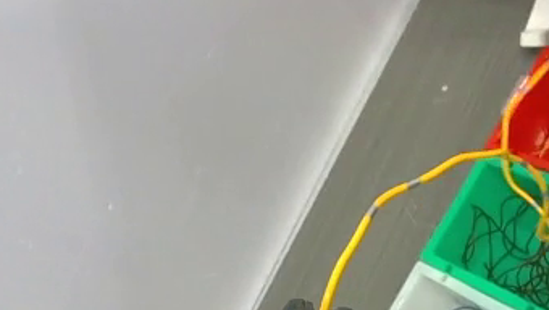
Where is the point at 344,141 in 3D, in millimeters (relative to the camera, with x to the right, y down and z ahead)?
(91, -16, 898)

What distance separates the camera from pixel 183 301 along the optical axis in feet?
2.669

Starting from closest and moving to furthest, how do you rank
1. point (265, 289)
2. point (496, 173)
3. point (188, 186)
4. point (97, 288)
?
1. point (496, 173)
2. point (97, 288)
3. point (188, 186)
4. point (265, 289)

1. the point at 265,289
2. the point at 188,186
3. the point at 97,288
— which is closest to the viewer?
the point at 97,288

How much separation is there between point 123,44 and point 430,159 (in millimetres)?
355

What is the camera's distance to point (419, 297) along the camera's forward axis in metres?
0.640

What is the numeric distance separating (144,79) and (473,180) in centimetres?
34.9

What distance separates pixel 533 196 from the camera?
2.129 feet

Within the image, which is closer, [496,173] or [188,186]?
[496,173]

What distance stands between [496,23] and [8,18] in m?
0.529

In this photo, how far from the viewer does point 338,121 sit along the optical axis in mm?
908

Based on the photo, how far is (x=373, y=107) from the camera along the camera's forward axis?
0.892 metres

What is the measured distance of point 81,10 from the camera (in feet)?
2.275

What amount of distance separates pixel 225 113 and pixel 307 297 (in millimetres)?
234

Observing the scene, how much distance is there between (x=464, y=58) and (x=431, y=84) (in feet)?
0.158

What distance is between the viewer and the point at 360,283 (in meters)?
0.774

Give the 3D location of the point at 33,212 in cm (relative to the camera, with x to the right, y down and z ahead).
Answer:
(-23.3, 5.7, 69.3)

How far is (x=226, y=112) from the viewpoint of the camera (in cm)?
81.2

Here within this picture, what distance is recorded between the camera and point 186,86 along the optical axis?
30.46 inches

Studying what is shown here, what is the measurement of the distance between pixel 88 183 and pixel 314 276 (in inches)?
11.05

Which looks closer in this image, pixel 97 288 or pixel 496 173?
pixel 496 173

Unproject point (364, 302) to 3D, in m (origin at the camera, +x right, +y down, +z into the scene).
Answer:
(0.100, 0.164, 0.759)

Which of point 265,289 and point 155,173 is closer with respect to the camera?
point 155,173
